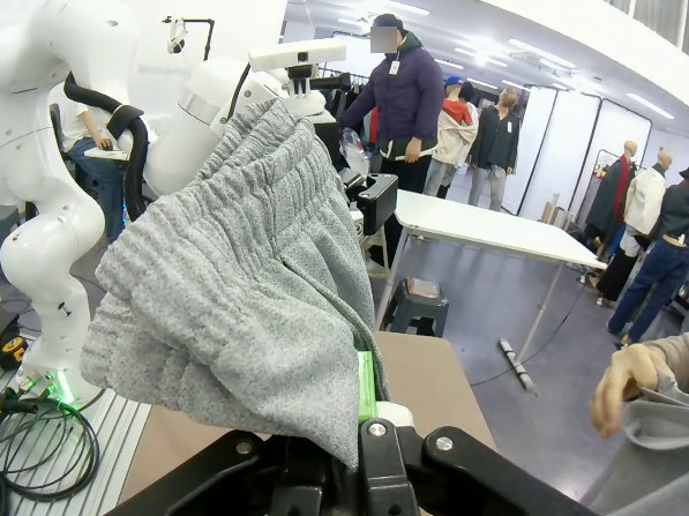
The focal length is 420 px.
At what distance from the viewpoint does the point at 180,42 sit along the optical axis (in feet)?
6.80

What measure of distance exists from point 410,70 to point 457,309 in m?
1.70

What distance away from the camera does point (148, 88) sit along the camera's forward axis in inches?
128.77

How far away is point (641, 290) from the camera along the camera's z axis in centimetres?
269.1

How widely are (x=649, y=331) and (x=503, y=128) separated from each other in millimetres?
2482

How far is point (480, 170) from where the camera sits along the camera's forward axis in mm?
4200

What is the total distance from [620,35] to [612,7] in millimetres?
307

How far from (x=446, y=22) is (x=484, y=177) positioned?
82.69 inches

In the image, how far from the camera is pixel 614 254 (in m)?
3.43

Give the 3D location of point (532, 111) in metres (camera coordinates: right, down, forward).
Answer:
(2.800, -2.205, 5.599)

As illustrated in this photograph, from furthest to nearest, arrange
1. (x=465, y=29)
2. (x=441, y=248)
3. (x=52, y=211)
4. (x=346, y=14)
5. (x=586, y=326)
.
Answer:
1. (x=346, y=14)
2. (x=465, y=29)
3. (x=441, y=248)
4. (x=586, y=326)
5. (x=52, y=211)

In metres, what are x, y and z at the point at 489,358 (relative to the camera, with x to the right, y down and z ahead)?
(0.894, 0.616, 2.435)

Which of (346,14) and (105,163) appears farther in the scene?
(346,14)

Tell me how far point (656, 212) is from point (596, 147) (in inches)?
70.20

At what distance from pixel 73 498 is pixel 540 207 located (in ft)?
18.79

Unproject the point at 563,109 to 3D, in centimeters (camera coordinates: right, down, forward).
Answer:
(296.0, -203.6, 492.2)

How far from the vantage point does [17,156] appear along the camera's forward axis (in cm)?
55.1

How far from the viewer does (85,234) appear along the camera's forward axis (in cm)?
65.5

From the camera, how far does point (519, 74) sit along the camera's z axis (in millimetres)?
5871

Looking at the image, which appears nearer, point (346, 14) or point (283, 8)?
point (283, 8)

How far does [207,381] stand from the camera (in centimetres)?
9.3

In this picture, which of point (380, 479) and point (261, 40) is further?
point (261, 40)

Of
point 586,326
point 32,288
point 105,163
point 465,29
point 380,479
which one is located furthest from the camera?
point 465,29
